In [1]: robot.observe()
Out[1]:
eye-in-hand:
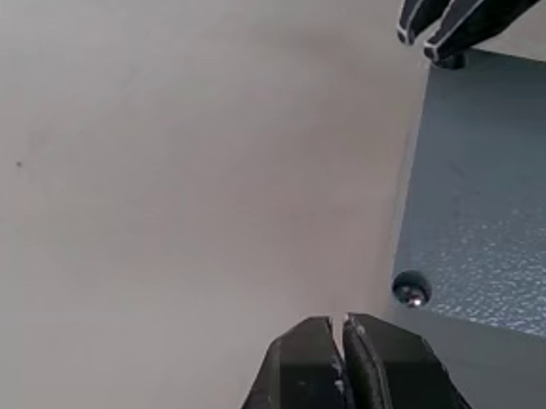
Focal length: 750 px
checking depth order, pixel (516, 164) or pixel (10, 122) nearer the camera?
Pixel (516, 164).
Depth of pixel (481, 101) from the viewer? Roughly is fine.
About 16 centimetres.
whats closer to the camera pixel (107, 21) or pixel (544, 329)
Pixel (544, 329).
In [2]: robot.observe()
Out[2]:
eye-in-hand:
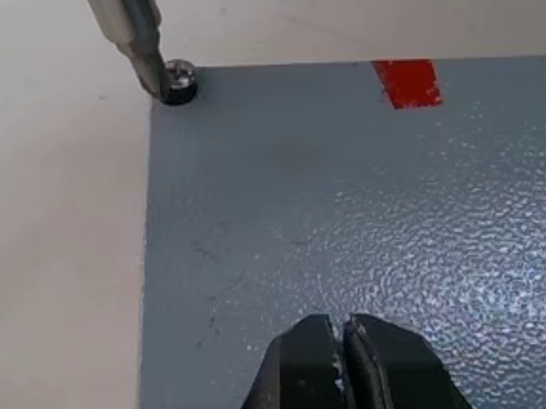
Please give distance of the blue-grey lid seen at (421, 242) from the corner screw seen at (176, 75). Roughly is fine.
About 5 centimetres.
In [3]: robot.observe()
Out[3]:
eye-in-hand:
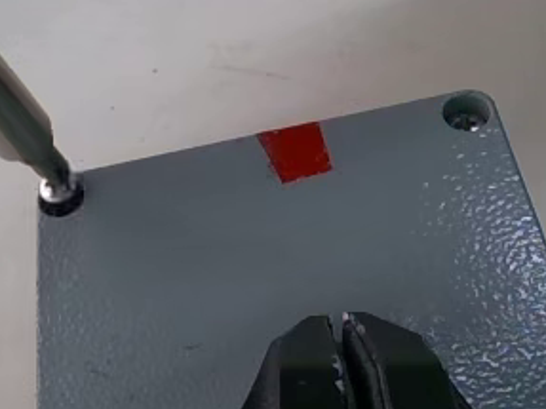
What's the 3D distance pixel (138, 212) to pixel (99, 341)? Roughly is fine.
About 2 centimetres.
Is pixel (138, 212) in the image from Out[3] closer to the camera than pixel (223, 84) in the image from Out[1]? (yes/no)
Yes.
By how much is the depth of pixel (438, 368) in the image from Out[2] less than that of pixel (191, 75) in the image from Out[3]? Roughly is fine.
12 centimetres.
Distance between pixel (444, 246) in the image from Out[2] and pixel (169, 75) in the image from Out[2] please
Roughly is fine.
About 5 centimetres.
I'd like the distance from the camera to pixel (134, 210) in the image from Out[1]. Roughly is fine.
About 21 centimetres.
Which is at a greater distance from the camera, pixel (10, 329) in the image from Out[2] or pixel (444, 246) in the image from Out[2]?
Pixel (10, 329) in the image from Out[2].
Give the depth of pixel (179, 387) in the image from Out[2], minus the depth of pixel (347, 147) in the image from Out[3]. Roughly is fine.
-2 centimetres.
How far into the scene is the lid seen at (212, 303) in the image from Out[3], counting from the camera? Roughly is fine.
About 11 centimetres.
